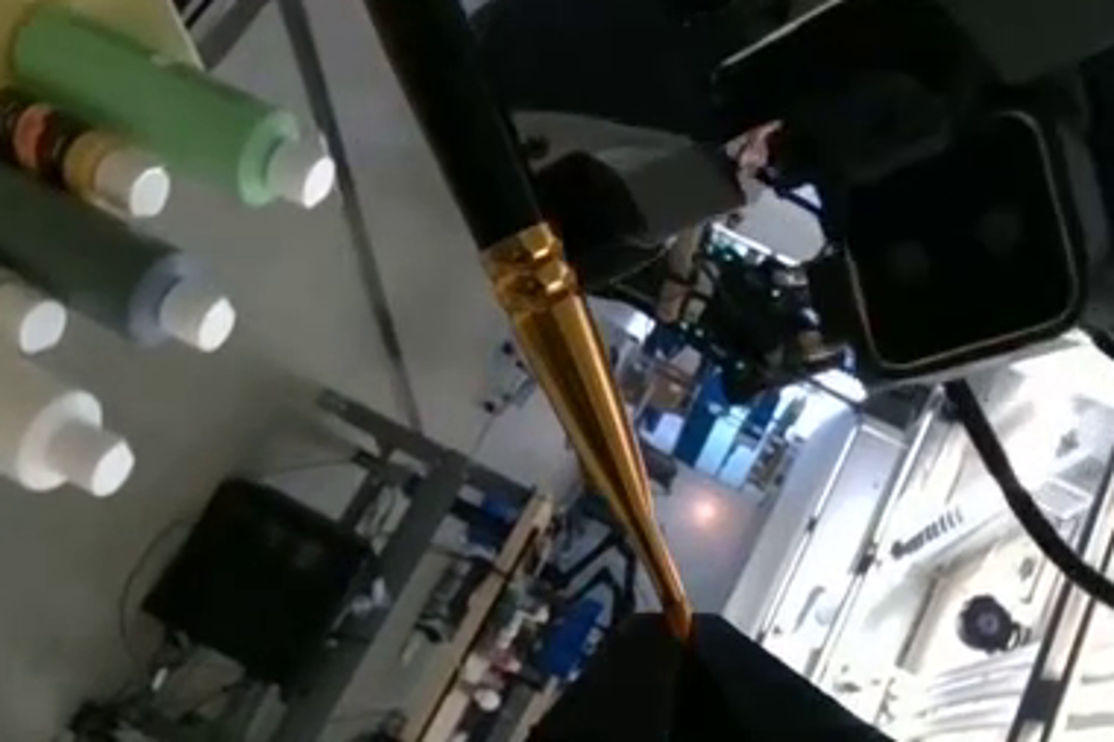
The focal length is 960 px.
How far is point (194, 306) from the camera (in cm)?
44.0
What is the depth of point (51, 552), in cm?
213.9
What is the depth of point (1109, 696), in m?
2.83
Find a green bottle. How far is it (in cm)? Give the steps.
Position in the image: (230, 139)
Endpoints: (14, 36), (329, 187)
Size in the image = √((329 − 14)² + (187 − 36)²) = 349 px
Physical size ≈ 16.7 cm
Depth = focal length × physical size ÷ size in the image = 960 × 16.7 ÷ 349 = 45.9 cm
